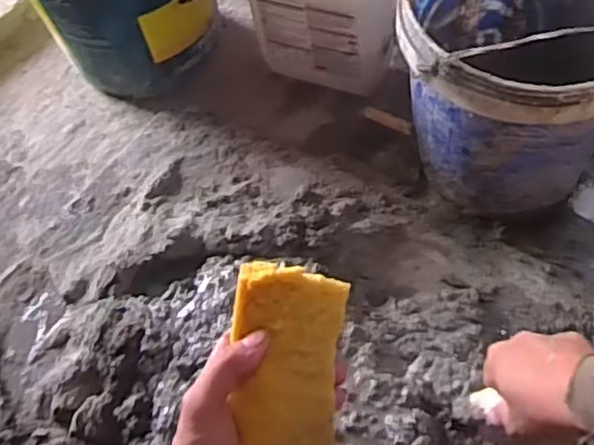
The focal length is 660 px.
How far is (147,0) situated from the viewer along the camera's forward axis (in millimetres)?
943

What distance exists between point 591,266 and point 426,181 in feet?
0.85

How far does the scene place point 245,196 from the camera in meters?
0.97

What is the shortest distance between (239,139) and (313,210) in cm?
21.0

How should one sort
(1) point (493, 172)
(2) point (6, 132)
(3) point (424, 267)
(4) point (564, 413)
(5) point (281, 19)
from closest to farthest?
(4) point (564, 413) → (1) point (493, 172) → (3) point (424, 267) → (5) point (281, 19) → (2) point (6, 132)

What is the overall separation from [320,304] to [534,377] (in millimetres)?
164

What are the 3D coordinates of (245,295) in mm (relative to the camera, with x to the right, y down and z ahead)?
(-33, 49, 460)

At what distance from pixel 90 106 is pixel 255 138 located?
0.943ft

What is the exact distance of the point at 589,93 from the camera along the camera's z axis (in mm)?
656

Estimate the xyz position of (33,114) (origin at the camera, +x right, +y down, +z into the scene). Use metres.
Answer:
(-0.419, -0.177, 1.121)

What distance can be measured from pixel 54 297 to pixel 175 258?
0.17 meters

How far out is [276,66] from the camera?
3.587 feet

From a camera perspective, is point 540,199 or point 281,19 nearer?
point 540,199

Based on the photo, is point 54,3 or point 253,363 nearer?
point 253,363

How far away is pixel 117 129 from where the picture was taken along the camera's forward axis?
1.09m

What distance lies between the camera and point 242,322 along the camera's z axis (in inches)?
18.12

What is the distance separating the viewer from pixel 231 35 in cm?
114.2

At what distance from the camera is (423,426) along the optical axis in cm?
68.2

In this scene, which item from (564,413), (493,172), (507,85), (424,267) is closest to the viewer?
(564,413)

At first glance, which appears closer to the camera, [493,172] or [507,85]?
[507,85]

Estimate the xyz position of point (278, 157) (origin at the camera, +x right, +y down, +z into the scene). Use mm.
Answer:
(-25, -99, 1009)

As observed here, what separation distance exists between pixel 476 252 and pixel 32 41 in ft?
2.83

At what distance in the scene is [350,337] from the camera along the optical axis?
74.9 cm
